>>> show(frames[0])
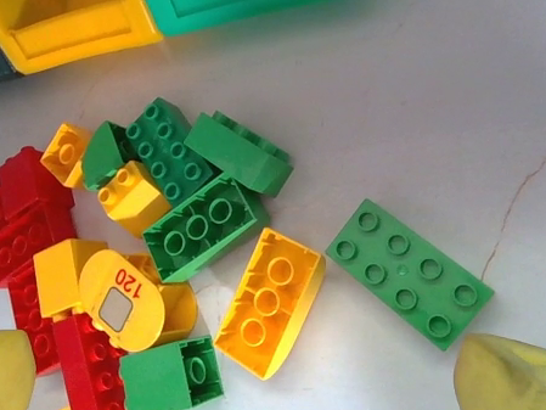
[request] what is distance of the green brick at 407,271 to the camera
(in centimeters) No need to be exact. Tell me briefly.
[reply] 21cm or so.
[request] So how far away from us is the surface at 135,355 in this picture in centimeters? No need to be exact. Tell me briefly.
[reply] Roughly 24cm from the viewpoint.
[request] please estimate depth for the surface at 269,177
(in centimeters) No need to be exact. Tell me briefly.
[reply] That's 24cm.
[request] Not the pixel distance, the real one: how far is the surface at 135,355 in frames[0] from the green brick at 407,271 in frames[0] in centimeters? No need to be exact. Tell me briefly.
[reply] Around 14cm, point to point.
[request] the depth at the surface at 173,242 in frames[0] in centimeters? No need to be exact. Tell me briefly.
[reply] It's about 26cm away.
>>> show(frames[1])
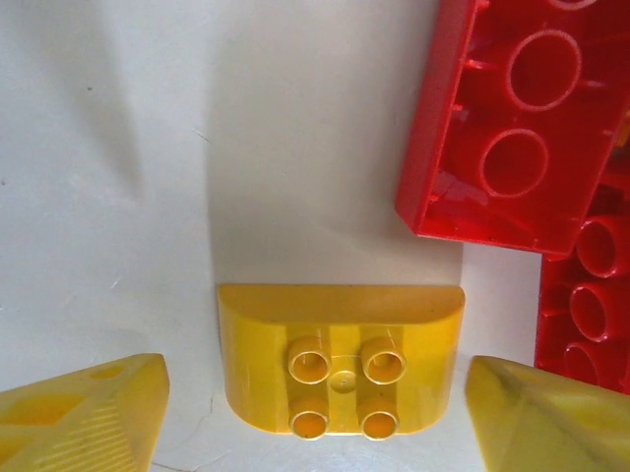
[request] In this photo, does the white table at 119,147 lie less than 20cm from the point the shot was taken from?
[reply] yes
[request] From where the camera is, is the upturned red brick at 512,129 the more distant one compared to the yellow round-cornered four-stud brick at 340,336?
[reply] no
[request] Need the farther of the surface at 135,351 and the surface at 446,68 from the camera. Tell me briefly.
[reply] The surface at 135,351 is further.
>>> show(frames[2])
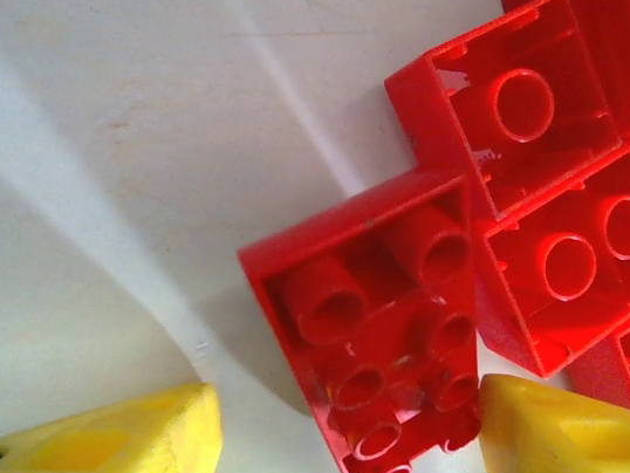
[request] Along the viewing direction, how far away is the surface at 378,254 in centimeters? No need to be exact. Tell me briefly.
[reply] Its depth is about 7cm.
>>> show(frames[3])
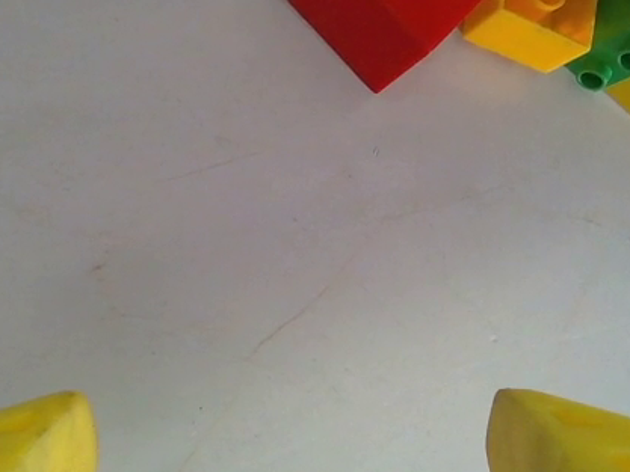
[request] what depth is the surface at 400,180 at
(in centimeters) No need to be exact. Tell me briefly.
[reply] 17cm or so.
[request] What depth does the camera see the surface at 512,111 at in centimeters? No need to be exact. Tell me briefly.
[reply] Looks like 19cm.
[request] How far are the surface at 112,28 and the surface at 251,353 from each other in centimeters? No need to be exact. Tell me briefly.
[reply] Roughly 9cm.
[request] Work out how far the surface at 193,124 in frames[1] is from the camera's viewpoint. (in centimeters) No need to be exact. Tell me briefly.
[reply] 9cm, roughly.
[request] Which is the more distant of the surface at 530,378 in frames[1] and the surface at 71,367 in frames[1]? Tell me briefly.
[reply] The surface at 71,367 in frames[1] is further away.
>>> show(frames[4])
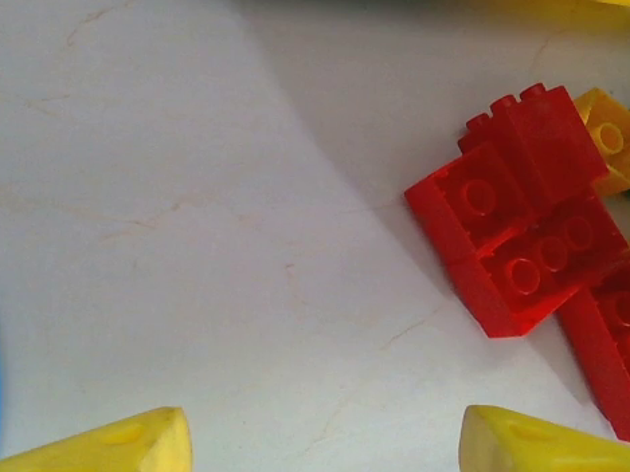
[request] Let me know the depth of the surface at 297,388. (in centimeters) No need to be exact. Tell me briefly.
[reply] Roughly 17cm from the viewpoint.
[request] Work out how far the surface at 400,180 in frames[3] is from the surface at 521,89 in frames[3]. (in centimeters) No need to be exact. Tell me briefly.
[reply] Roughly 5cm.
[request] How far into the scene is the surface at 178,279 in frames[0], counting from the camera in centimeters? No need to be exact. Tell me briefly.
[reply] I'd say 26cm.
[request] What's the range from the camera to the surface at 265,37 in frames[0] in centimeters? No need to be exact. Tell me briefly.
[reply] Maybe 27cm.
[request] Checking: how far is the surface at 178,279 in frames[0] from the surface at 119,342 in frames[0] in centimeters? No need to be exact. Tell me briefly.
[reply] About 4cm, straight-line.
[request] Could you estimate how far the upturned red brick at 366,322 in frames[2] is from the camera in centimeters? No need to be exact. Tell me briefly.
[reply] Depth: 7cm.
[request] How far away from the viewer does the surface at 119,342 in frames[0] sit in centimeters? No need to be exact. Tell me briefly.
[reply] Approximately 25cm.
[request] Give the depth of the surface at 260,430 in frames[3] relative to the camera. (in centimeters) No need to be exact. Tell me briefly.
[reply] Its depth is about 15cm.
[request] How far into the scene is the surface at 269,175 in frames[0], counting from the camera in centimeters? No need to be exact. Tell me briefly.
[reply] Looks like 23cm.
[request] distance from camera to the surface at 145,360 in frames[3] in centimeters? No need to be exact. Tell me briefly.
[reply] Estimated at 15cm.
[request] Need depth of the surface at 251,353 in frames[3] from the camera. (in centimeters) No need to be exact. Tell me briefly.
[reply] The camera is 15cm from the surface at 251,353 in frames[3].
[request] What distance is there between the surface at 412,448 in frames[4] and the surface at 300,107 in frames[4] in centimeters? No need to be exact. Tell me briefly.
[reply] Somewhere around 13cm.
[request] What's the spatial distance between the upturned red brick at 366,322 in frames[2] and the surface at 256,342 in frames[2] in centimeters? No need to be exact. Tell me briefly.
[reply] 3cm
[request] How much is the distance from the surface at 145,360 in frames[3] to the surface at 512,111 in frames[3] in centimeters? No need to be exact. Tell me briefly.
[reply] roughly 13cm
